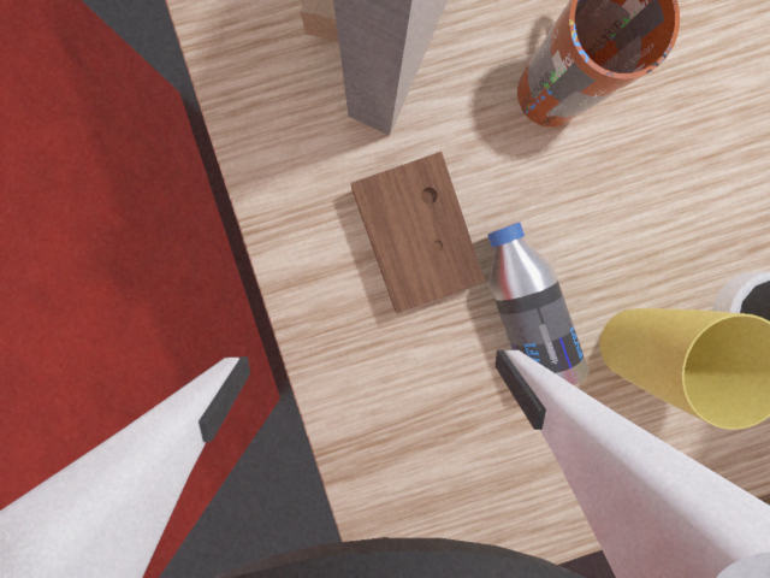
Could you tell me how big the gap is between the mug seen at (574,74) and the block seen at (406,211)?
9.7 centimetres
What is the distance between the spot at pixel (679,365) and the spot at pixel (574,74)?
23.0 centimetres
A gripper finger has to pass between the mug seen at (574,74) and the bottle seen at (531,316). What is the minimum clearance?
10.1 centimetres
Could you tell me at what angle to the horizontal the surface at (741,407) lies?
88°
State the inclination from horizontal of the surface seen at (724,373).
86°
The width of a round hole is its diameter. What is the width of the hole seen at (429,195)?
1.5 centimetres
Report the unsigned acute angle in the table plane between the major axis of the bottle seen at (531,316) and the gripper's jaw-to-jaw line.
70°
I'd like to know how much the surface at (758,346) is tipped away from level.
88°
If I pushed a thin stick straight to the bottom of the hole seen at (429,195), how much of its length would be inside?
0.6 centimetres
